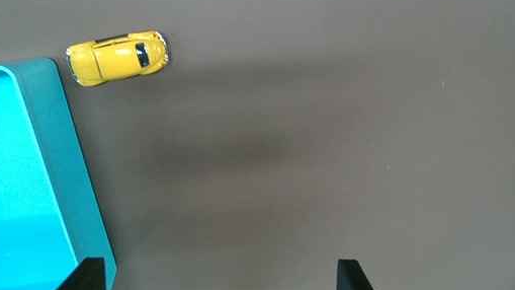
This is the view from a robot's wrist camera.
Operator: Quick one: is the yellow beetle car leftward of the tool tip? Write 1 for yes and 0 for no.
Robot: 1
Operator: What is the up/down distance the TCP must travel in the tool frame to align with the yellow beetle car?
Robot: 10.1 cm up in the wrist view.
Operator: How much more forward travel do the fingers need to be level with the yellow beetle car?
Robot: Around 26.0 cm forward.
